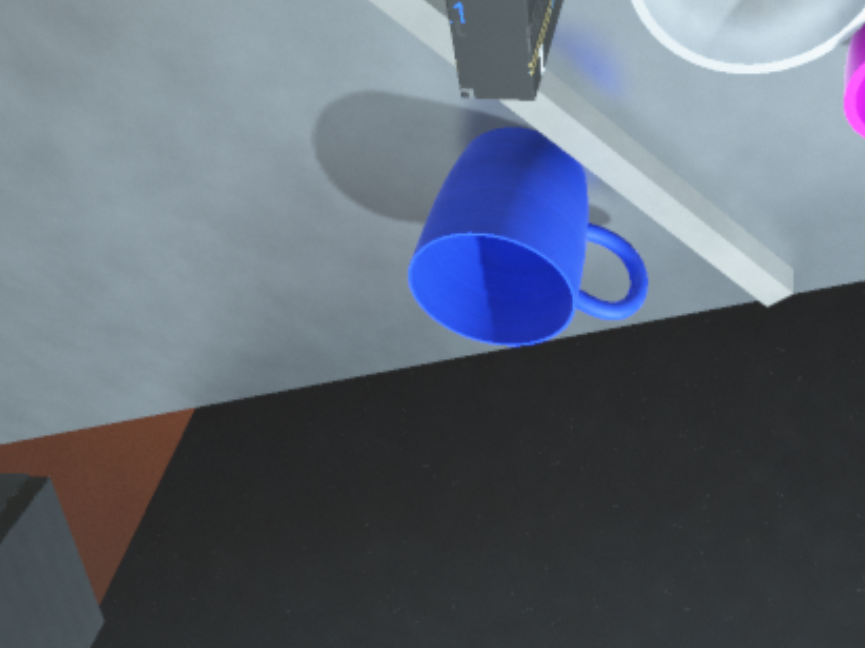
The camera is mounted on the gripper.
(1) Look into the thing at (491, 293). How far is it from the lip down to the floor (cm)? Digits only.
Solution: 8.3
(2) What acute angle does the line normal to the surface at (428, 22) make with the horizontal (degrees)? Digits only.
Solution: 89
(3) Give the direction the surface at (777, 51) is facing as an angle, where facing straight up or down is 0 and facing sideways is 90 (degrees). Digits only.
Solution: 84
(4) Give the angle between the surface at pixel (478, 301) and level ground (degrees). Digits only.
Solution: 89
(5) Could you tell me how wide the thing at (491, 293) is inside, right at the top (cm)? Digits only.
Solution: 8.5
